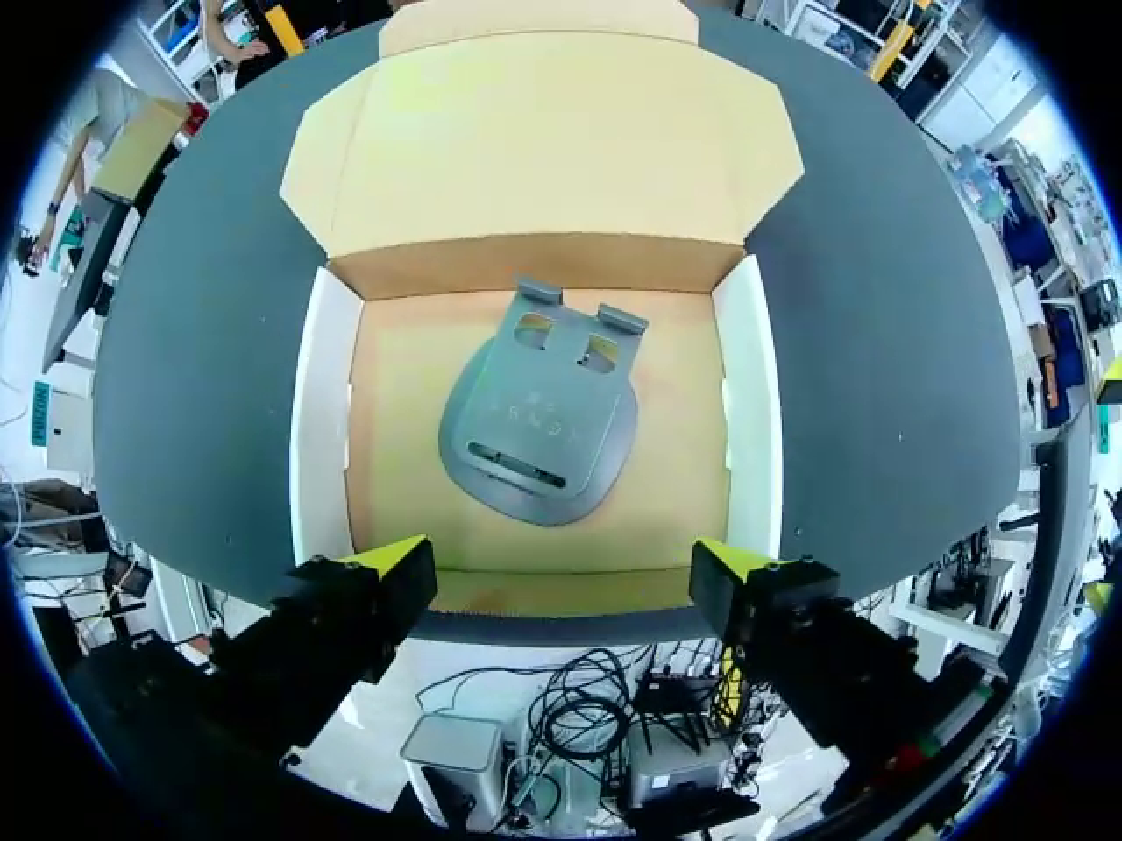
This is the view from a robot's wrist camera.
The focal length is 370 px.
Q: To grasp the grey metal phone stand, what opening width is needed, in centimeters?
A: approximately 8.2 cm
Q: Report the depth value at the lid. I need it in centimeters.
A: approximately 13.1 cm
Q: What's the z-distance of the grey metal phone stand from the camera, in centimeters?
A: approximately 14.5 cm
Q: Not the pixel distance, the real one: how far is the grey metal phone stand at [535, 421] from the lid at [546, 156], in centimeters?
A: approximately 11.3 cm
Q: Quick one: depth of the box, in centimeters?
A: approximately 14.3 cm
